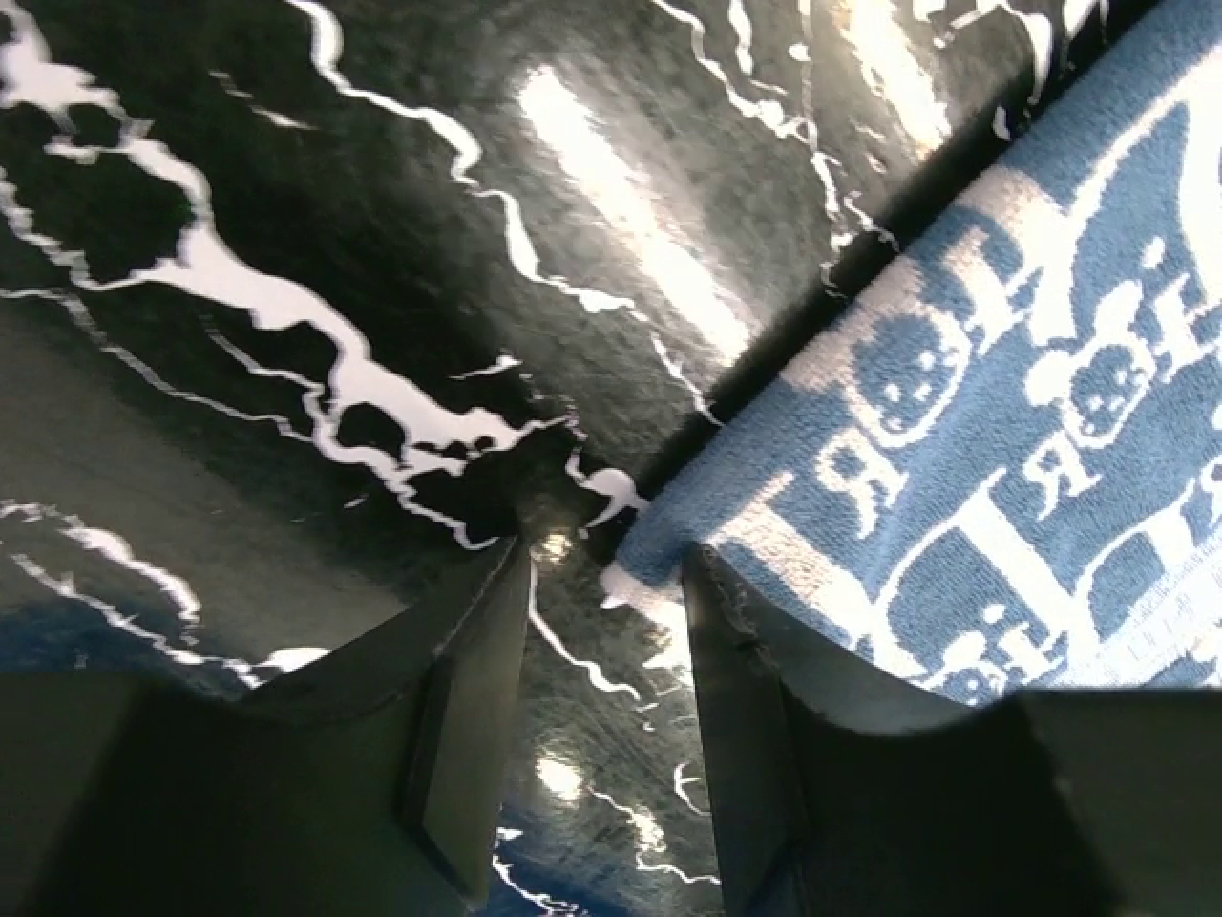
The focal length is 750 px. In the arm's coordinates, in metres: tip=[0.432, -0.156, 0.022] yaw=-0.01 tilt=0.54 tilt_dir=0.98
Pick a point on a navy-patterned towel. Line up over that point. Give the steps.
Navy-patterned towel: at (974, 486)
Where the gripper would land: (591, 541)
Gap right in the picture ≈ 0.088 m
Gap up in the picture ≈ 0.006 m
Picture right, in the arm's axes = (cos(yaw), sin(yaw)) = (cos(-0.01), sin(-0.01)) = (1.000, -0.010)
Picture up, in the arm's axes = (-sin(yaw), cos(yaw)) = (0.010, 1.000)
Move = gap right * picture right + gap up * picture up = 0.088 * (1.000, -0.010) + 0.006 * (0.010, 1.000) = (0.088, 0.005) m
Goal = tip + move = (0.432, -0.156) + (0.088, 0.005) = (0.520, -0.151) m
Distance to move = sqrt(0.088^2 + 0.005^2) = 0.088 m
Lined up already (within 0.02 m)? 0.088 >= 0.02, so no
